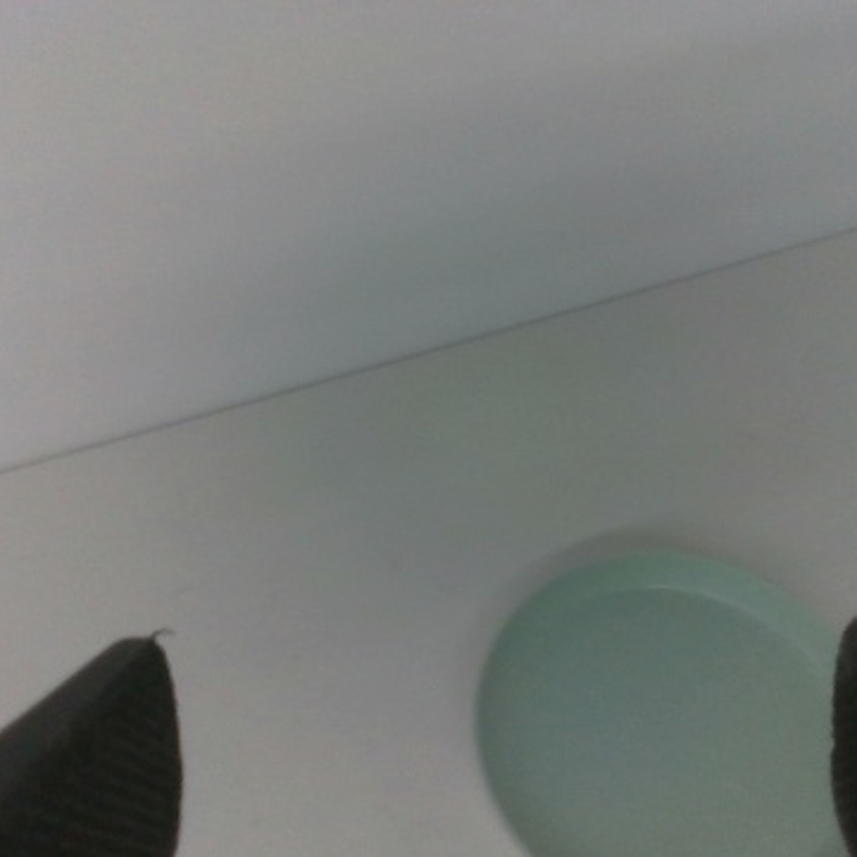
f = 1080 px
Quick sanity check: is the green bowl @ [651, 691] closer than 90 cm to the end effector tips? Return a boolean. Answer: true
